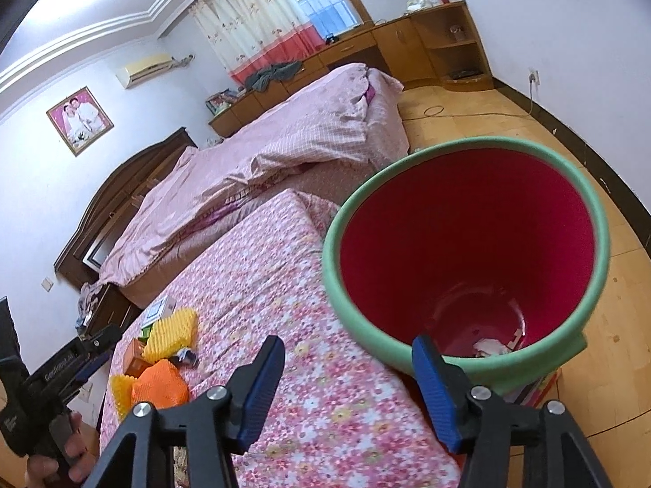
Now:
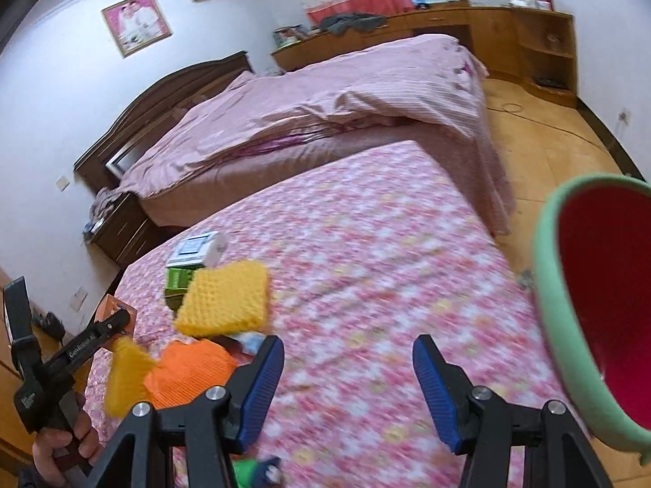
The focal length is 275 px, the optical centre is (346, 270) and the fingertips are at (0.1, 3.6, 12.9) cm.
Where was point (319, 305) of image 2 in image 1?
[219, 323]
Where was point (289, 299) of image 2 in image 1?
[206, 325]
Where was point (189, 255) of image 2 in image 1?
[153, 317]
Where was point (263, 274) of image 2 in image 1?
[190, 314]
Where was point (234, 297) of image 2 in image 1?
[173, 330]
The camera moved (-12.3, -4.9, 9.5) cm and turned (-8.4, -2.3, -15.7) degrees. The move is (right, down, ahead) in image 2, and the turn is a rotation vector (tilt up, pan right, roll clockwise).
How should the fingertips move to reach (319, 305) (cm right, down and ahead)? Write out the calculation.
In image 1: (219, 323)
Lens distortion: too large to triangulate
Estimated depth: about 21.0 cm
Right of the camera = (x - centre x) * depth / focal length = (319 - 346) * 21.0 / 275 = -2.1 cm
Down from the camera = (y - centre y) * depth / focal length = (305 - 270) * 21.0 / 275 = 2.7 cm
From the fingertips = (right, down, depth) - fingertips = (-2.1, 2.7, 21.0) - (0.1, 3.6, 12.9) = (-2.2, -0.9, 8.1) cm
Between the fingers? no
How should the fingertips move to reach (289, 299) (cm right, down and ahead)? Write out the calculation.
In image 1: (206, 325)
Lens distortion: too large to triangulate
Estimated depth: about 22.4 cm
Right of the camera = (x - centre x) * depth / focal length = (289 - 346) * 22.4 / 275 = -4.6 cm
Down from the camera = (y - centre y) * depth / focal length = (299 - 270) * 22.4 / 275 = 2.4 cm
From the fingertips = (right, down, depth) - fingertips = (-4.6, 2.4, 22.4) - (0.1, 3.6, 12.9) = (-4.7, -1.2, 9.5) cm
Between the fingers? no
